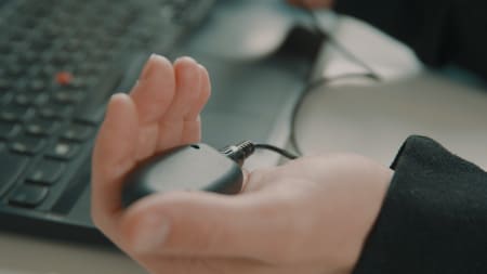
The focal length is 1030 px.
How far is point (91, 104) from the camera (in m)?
0.49
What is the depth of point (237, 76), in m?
0.55
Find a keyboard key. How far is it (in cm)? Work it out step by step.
Pixel: (28, 195)
Opposite edges: (9, 198), (48, 192)
Size in the image = √((48 − 9)² + (198 − 192)²) = 39 px
Physical size ≈ 1.6 cm
Depth = focal length × physical size ÷ size in the image = 1030 × 1.6 ÷ 39 = 42.3 cm
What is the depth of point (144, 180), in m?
0.35
